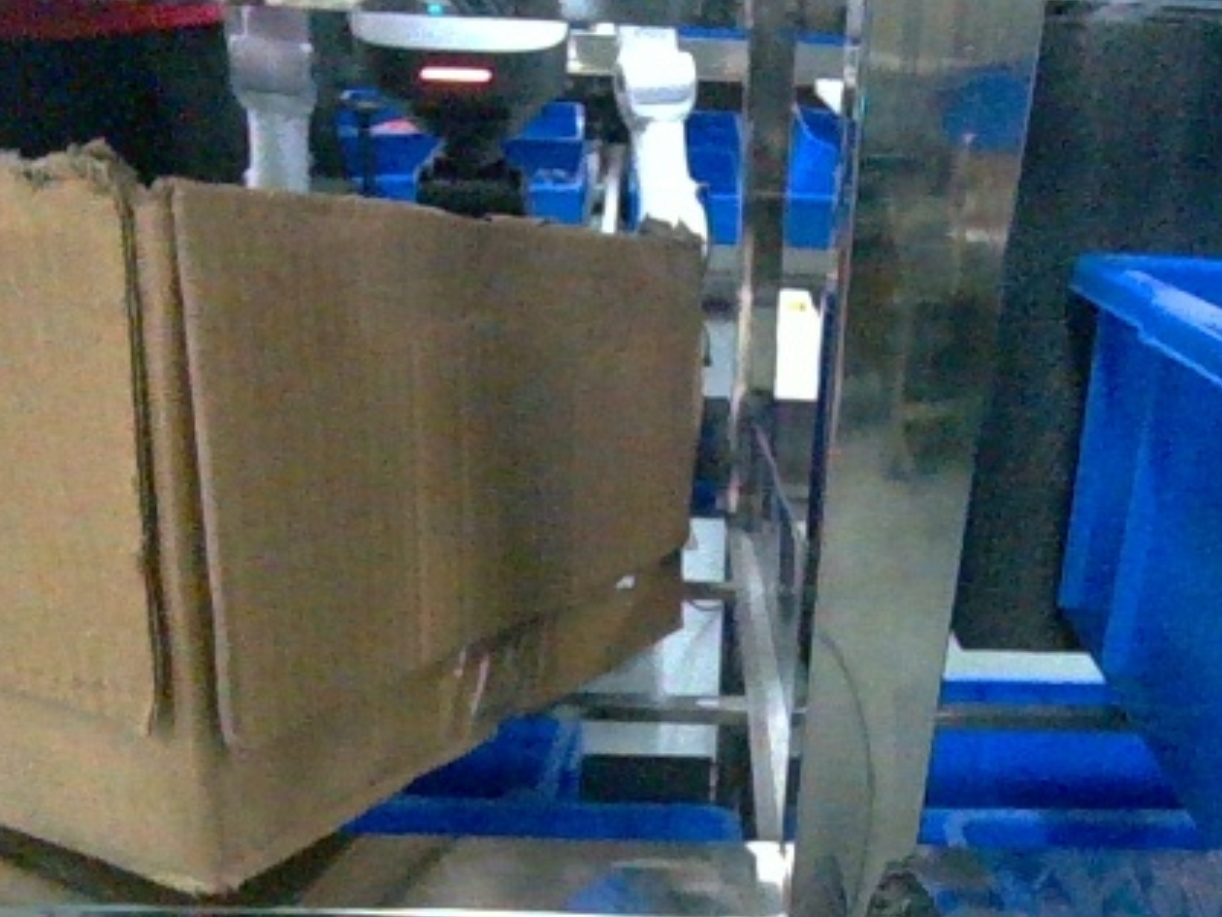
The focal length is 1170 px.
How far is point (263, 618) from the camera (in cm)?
32.1
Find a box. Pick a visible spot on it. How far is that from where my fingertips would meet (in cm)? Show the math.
Where the fingertips would meet: at (857, 888), depth ~ 10.1 cm
Box: at (216, 499), depth ~ 29.6 cm
Forward = object depth - fingertip depth = 29.6 - 10.1 = 19.5 cm
Right of the fingertips ~ -14.6 cm
Down from the fingertips ~ -5.5 cm
Distance = sqrt(forward**2 + right**2 + down**2) = sqrt(19.5**2 + (-14.6)**2 + (-5.5)**2) = 25.0 cm
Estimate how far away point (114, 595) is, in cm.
30.4
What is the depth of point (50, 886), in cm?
36.2
